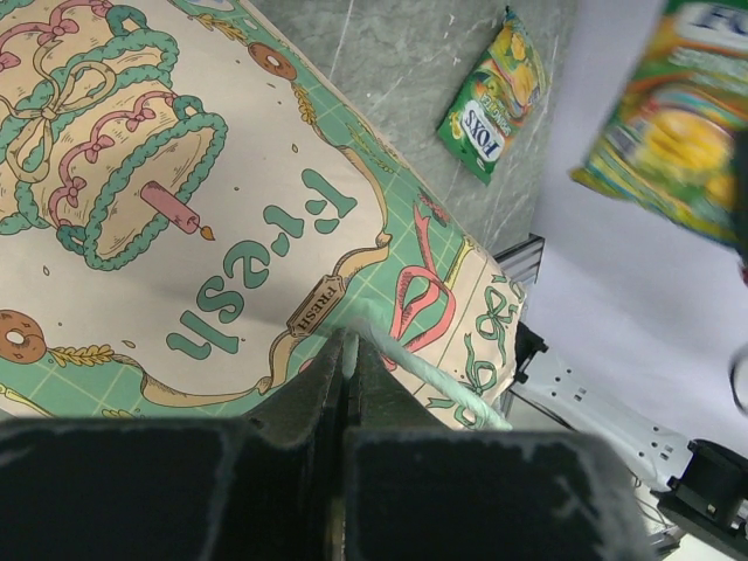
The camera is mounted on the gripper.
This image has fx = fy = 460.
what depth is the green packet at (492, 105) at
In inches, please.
20.8 in

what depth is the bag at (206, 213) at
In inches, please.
5.7 in

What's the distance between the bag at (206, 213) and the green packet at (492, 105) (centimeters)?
46.5 cm

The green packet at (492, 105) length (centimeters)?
15.2 cm

